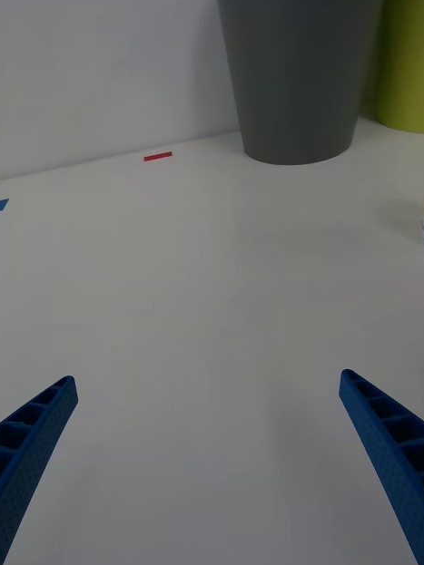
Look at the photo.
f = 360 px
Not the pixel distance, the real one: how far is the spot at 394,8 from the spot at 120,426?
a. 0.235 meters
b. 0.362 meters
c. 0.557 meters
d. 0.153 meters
c
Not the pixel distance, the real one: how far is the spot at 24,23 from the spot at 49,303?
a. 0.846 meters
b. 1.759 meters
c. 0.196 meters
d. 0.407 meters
d
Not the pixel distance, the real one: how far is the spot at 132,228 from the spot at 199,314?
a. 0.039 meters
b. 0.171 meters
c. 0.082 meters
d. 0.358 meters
b
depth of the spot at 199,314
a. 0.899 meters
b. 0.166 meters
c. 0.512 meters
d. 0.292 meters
d
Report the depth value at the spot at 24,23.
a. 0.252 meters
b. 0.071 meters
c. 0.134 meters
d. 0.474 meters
d
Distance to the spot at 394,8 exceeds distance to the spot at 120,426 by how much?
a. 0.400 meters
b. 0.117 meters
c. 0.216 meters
c
